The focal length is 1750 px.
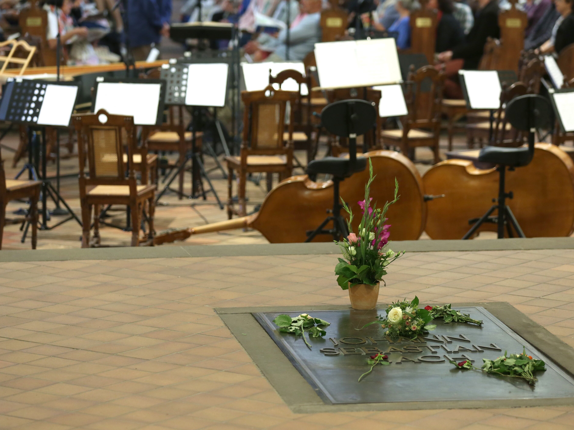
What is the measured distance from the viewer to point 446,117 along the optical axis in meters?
26.5

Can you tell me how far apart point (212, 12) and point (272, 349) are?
1958cm

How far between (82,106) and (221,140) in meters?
1.47

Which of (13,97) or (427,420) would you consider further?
(13,97)

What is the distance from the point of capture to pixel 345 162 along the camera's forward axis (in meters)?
10.3

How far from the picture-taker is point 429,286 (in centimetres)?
825

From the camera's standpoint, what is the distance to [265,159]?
14.4 metres

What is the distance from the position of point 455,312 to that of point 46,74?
10759 mm

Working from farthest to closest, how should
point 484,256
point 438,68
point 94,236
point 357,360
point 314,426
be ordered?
point 438,68 → point 94,236 → point 484,256 → point 357,360 → point 314,426

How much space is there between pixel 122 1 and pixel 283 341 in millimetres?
9786

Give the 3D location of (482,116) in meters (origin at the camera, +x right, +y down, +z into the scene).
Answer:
(2.31, -1.16, 20.65)

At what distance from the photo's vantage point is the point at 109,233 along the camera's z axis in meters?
14.0

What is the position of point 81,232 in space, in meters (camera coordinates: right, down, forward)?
(-1.64, 0.14, 13.94)

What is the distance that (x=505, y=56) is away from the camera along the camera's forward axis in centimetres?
2306

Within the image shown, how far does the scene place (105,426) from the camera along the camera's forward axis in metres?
5.27

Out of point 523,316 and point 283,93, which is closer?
point 523,316

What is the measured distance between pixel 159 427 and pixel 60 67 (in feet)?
46.9

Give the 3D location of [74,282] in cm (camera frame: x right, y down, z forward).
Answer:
(-102, 32, 839)

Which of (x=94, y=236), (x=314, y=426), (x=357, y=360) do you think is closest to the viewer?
(x=314, y=426)

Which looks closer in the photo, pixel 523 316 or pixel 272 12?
pixel 523 316

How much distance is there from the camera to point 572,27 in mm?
21858

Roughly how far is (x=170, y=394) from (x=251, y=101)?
320 inches

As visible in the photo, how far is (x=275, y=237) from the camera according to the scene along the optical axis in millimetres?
11867
